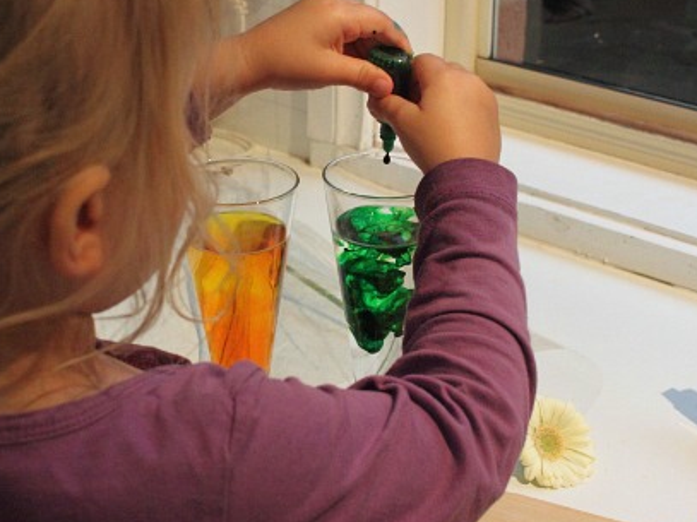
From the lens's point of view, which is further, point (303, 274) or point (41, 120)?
point (303, 274)

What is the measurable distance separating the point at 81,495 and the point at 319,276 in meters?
0.57

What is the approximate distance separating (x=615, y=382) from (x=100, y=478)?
54cm

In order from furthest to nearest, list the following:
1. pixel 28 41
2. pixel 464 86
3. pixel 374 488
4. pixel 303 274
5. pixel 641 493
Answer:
1. pixel 303 274
2. pixel 641 493
3. pixel 464 86
4. pixel 374 488
5. pixel 28 41

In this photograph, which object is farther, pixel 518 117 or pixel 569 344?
pixel 518 117

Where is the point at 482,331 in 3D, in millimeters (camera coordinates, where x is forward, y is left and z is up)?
(660, -72, -38)

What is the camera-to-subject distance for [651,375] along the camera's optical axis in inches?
39.5

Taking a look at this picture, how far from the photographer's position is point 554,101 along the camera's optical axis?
1.28m

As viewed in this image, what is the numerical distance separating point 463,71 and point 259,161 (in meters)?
0.23

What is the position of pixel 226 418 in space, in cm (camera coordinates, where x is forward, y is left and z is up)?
(58, 6, -7)

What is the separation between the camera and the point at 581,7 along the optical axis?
1310mm

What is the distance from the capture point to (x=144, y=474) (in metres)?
0.57

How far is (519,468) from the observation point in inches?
35.6

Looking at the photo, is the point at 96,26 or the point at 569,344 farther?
the point at 569,344

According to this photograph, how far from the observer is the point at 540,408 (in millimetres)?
918

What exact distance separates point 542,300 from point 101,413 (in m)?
0.60

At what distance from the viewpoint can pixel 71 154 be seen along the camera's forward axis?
1.77 ft

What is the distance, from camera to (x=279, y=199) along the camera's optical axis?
2.87 feet

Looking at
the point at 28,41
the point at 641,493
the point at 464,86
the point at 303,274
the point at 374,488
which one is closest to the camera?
the point at 28,41

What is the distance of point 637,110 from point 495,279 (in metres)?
0.62

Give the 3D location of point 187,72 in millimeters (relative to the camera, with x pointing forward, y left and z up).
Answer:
(576, 76, 89)

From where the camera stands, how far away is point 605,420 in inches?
37.7

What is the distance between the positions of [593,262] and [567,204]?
0.20ft
